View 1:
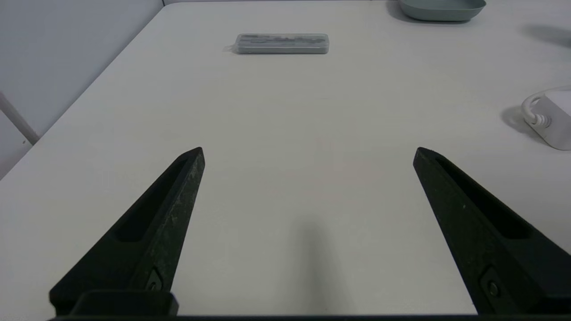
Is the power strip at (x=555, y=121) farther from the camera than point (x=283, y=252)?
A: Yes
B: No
A

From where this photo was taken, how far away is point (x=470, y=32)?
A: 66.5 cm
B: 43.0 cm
B

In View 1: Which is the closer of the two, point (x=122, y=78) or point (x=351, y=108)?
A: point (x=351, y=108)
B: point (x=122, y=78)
A

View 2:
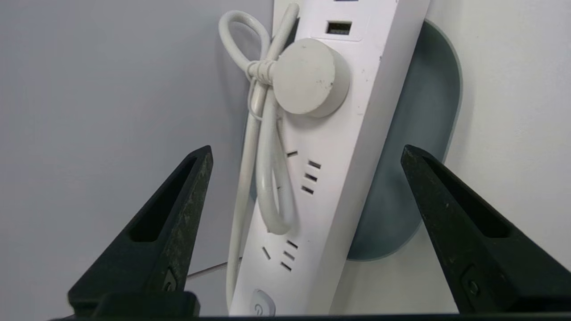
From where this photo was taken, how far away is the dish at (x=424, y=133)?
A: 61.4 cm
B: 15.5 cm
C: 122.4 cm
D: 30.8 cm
B

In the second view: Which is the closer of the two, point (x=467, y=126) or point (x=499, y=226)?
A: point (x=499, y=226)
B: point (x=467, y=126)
A

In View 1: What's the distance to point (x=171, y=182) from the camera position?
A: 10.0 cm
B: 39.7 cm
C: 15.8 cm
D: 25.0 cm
A

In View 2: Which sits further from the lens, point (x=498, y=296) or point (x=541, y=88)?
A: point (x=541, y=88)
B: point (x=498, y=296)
A

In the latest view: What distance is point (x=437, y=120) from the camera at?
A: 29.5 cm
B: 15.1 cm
B

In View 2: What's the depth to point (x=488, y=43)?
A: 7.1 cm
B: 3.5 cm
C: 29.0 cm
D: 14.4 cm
D

